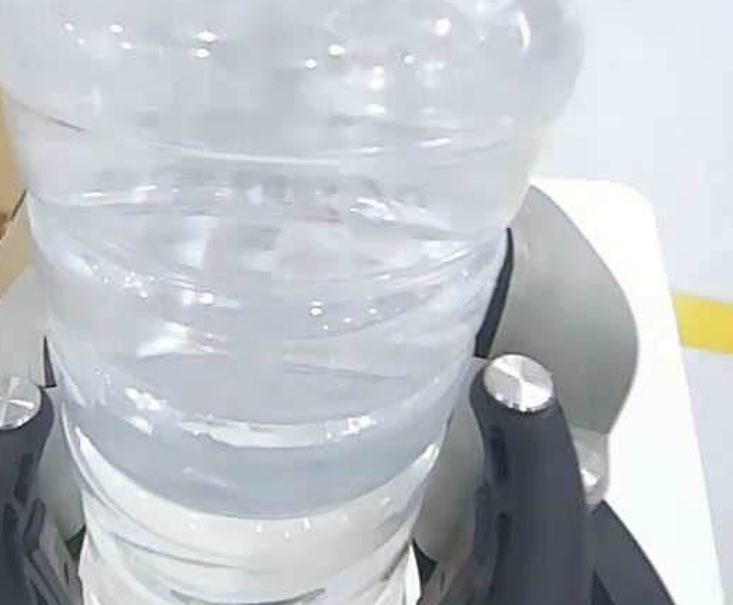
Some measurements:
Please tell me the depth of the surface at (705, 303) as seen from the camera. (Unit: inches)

49.2 in

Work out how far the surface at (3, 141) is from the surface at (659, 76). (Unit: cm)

142.4 cm

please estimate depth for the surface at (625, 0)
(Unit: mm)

1576 mm

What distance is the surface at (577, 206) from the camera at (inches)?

21.7 in

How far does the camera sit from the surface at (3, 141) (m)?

0.350 m

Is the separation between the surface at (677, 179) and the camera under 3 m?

Yes

